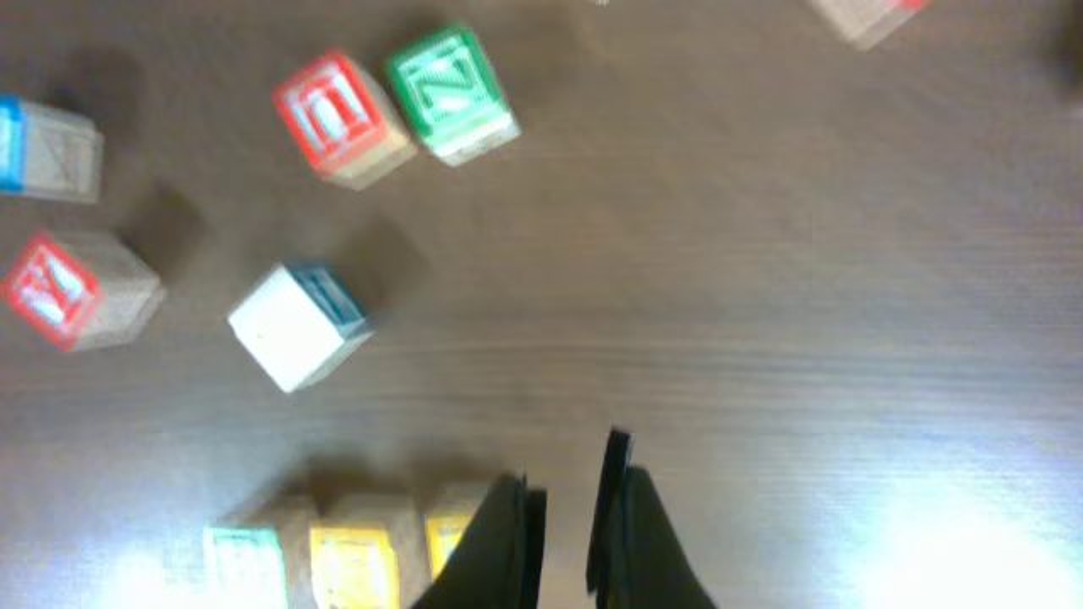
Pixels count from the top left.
Please check if the red-lettered cube located at [335, 110]'s width goes beyond 50 mm. (yes/no) -> No
Let me know the depth of the red-lettered cube located at [335, 110]. Roughly is fine. Tell me briefly. -> 186 mm or so.
